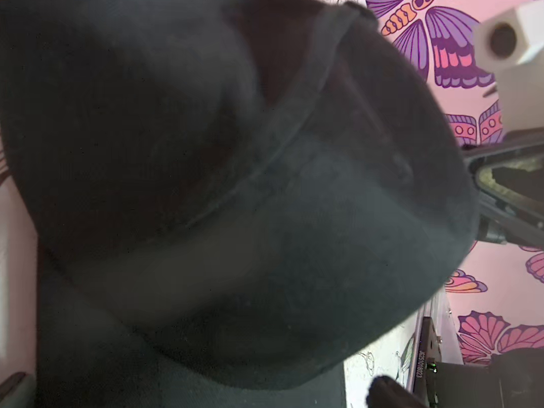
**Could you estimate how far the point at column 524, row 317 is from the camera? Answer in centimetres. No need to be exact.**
~73 centimetres

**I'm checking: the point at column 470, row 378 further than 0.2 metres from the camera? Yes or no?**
Yes

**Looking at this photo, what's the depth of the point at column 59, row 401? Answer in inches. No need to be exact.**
~4 inches

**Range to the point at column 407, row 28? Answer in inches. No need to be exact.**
~25 inches

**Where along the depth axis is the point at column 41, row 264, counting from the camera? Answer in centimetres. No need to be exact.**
~10 centimetres

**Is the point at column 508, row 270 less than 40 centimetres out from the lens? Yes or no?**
No

